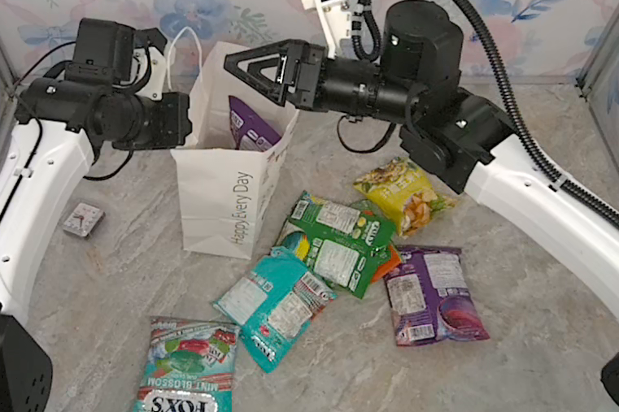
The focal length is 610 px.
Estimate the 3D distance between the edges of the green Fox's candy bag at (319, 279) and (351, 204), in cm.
13.0
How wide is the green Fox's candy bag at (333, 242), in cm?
15.4
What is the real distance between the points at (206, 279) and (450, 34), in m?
0.584
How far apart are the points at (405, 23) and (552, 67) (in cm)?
85.6
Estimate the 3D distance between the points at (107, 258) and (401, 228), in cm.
47.6
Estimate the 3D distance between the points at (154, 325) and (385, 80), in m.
0.517
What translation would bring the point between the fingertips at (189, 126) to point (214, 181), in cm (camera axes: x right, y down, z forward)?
3.4, 7.5, -0.8
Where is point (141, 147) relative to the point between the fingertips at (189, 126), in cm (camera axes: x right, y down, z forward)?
-4.8, 2.8, -8.8
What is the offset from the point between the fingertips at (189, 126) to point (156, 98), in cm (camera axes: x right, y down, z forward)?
-2.8, -3.1, -9.6
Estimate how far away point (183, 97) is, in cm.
72.1
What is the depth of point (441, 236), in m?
1.011
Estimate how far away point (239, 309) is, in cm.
89.1
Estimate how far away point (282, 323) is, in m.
0.882
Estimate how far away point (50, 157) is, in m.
0.526
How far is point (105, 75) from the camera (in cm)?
62.0
